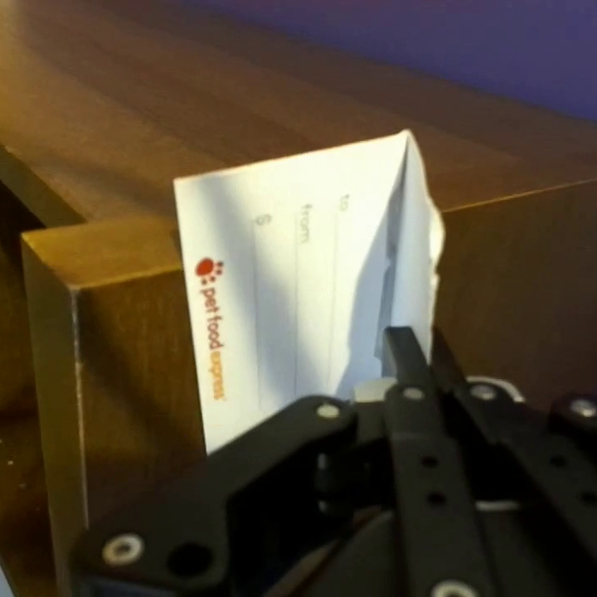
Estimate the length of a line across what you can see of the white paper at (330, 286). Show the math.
Real span: about 6.4 cm
Edge pixels: (190, 316), (435, 264)
Apparent span = sqrt((435 - 190)^2 + (316 - 264)^2) = 250 px
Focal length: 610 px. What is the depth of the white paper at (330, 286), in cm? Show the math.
Depth = focal length * real span / apparent span = 610 * 6.4 / 250 = 15.6 cm
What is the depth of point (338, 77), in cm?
44.4
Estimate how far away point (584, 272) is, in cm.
33.1
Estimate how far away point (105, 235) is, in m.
0.16
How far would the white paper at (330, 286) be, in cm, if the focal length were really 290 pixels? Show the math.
Depth = focal length * real span / apparent span = 290 * 6.4 / 250 = 7.4 cm
